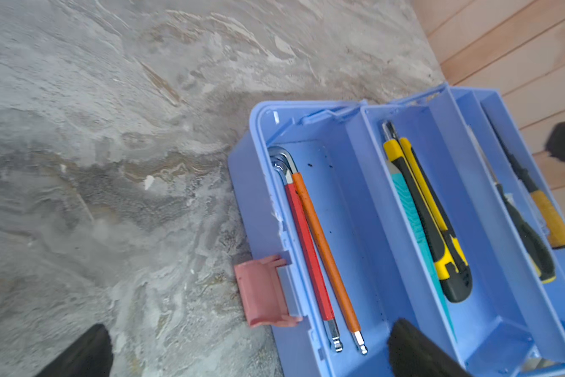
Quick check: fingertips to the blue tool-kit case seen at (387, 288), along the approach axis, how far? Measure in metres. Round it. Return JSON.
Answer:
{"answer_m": 0.16}
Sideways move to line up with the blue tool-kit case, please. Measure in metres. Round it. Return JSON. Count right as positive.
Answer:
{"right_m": 0.15}
